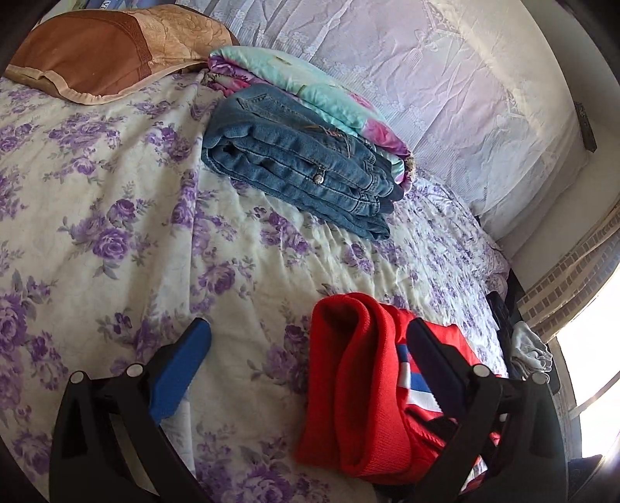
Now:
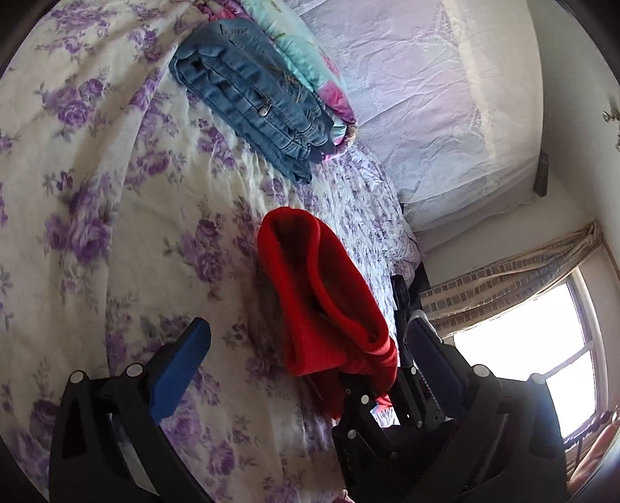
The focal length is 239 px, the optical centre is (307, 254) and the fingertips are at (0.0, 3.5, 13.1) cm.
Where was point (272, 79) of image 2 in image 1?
[316, 142]
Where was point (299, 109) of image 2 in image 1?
[355, 164]
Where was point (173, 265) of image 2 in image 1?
[262, 389]
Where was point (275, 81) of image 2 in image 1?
[318, 142]
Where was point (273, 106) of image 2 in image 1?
[328, 171]
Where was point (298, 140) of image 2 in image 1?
[365, 197]
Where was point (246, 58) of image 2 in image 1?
[279, 127]
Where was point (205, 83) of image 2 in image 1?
[247, 166]
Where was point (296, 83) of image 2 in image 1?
[339, 135]
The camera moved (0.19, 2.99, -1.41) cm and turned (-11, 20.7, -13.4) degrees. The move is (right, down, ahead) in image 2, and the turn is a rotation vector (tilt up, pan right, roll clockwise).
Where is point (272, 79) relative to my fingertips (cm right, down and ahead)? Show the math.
In image 1: (316, 142)
Lens distortion: too large to triangulate
Depth ≈ 18.1 cm
Right of the camera ≈ -3.3 cm
Down from the camera ≈ -16.7 cm
From the fingertips = (right, down, depth) − fingertips = (-3.3, -16.7, 18.1) − (0.0, 3.5, 13.1) = (-3.3, -20.2, 5.0) cm
Between the fingers? no
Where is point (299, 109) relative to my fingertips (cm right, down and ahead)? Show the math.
In image 1: (355, 164)
Lens distortion: too large to triangulate
Depth ≈ 22.5 cm
Right of the camera ≈ -0.8 cm
Down from the camera ≈ -15.9 cm
From the fingertips = (right, down, depth) − fingertips = (-0.8, -15.9, 22.5) − (0.0, 3.5, 13.1) = (-0.8, -19.4, 9.4) cm
Between the fingers? no
